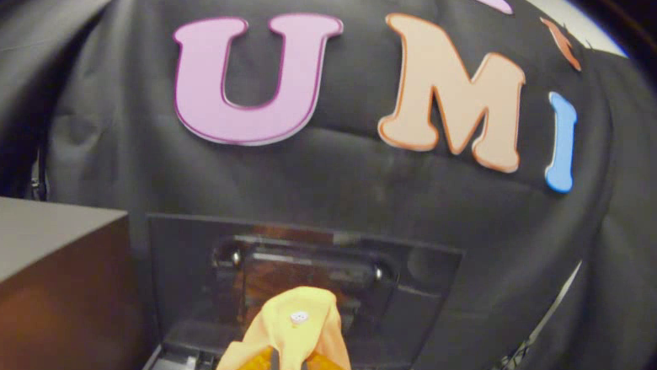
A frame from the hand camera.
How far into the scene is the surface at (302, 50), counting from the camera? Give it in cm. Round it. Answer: 41 cm
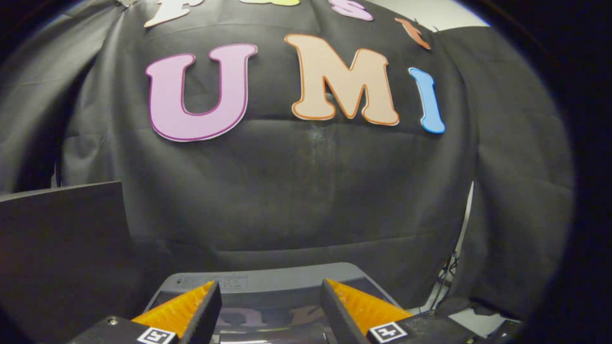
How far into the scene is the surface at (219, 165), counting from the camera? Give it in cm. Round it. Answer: 42 cm
